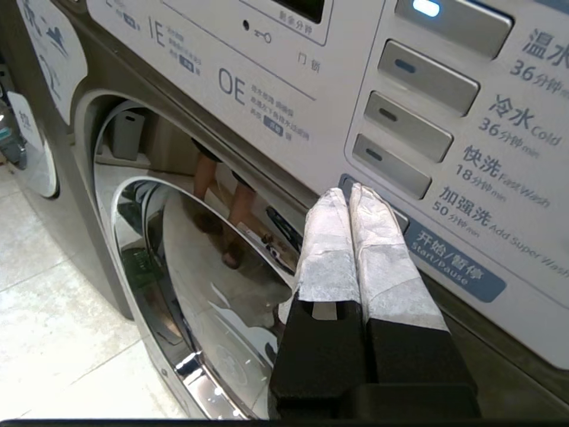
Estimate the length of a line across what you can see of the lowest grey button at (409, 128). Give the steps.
Physical size ≈ 2.9 cm
Edge pixels: (367, 104), (446, 150)
Apparent size = √((446 - 367)² + (150 - 104)²) = 91 px
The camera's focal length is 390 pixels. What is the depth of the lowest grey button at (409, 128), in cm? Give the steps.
Depth = focal length × physical size / apparent size = 390 × 2.9 / 91 = 12.4 cm
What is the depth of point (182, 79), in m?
0.18
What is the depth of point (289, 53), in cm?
13.4
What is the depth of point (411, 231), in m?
0.14
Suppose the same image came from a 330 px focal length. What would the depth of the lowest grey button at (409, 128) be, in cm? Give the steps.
Depth = focal length × physical size / apparent size = 330 × 2.9 / 91 = 10.5 cm
